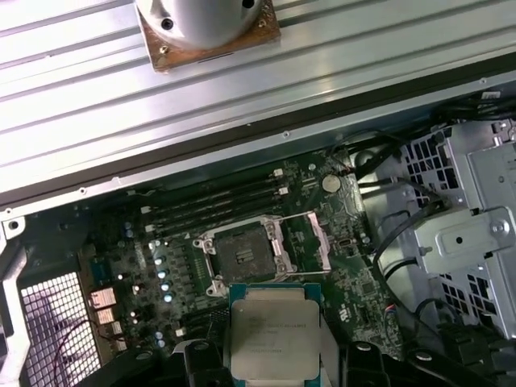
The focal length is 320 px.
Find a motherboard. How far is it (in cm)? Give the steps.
Position in the image: (139, 241)
Endpoints: (88, 250), (370, 253)
Apparent size = sqrt((370 - 88)**2 + (253 - 250)**2) = 282 px
Real size ~ 30.1 cm
Distance = focal length * real size / apparent size = 320 * 30.1 / 282 = 34.2 cm
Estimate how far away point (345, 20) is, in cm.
38.8
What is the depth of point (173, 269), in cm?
35.1
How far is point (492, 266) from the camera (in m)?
0.276
